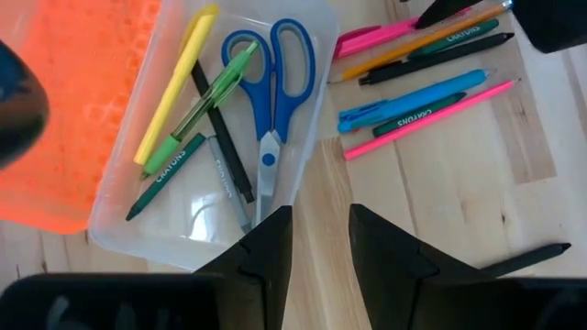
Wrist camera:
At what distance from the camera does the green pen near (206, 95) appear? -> 0.229 m
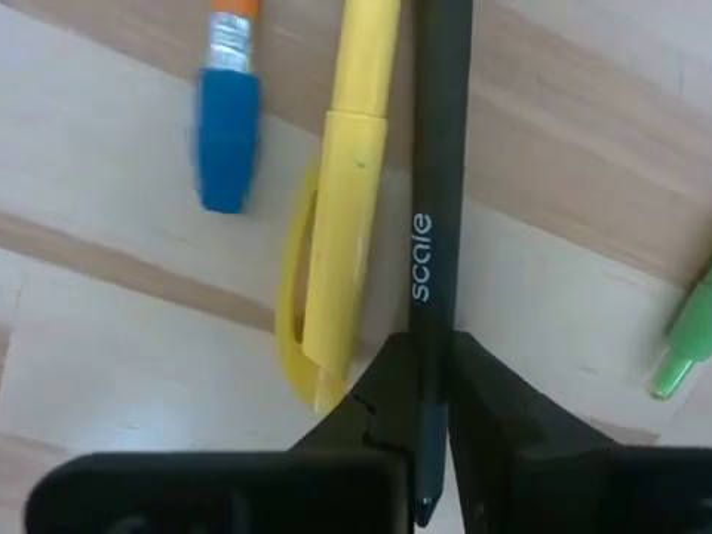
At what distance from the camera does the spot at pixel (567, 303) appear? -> 0.106 m
